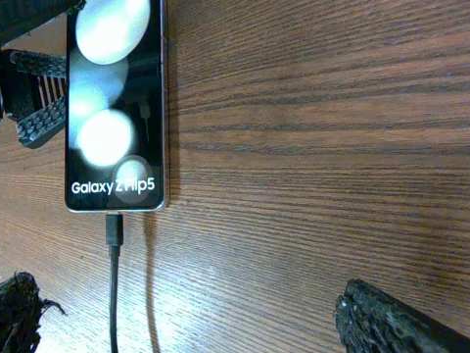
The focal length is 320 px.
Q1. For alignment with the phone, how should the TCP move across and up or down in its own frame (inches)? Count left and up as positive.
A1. (1.8, 1.2)

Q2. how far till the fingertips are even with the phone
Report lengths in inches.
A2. 4.5

